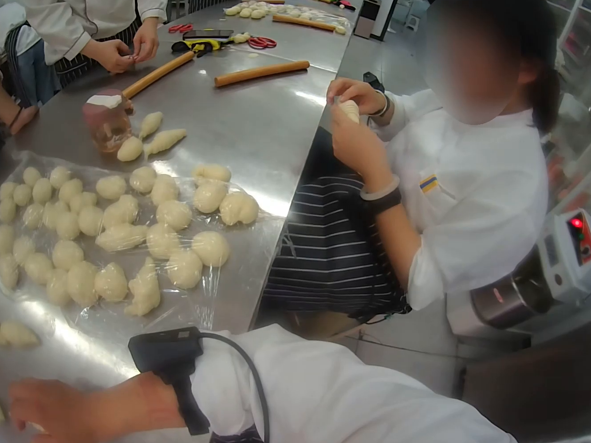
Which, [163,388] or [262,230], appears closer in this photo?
[163,388]

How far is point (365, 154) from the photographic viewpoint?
15.93 inches

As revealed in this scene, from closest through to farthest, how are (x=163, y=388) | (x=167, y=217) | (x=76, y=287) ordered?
(x=163, y=388), (x=76, y=287), (x=167, y=217)

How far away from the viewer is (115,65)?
52.5cm

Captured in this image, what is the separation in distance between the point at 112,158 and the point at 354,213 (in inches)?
18.12

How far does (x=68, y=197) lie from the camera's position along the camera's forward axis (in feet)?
1.074

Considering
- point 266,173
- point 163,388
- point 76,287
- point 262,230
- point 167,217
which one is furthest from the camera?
point 266,173

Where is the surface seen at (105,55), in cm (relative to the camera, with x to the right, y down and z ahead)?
(-50.3, -44.5, 48.8)

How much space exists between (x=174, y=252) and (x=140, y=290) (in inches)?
2.68

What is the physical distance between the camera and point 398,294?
22.60 inches

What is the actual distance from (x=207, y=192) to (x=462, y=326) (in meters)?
1.231

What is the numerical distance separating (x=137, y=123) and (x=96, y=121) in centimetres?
13.3

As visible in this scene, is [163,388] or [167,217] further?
[167,217]

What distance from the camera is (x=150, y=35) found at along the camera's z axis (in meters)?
0.552

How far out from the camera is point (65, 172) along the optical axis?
0.356m

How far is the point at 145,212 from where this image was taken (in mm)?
348

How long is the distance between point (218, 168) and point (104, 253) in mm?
222

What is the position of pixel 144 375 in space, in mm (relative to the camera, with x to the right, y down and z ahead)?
(-143, 149, 200)

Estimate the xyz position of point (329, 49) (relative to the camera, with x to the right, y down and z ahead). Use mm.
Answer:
(131, -636, 855)

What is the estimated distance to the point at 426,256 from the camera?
394 mm

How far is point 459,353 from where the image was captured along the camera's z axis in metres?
1.084

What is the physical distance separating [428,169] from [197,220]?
37.3 centimetres

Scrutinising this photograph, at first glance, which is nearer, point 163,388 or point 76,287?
point 163,388
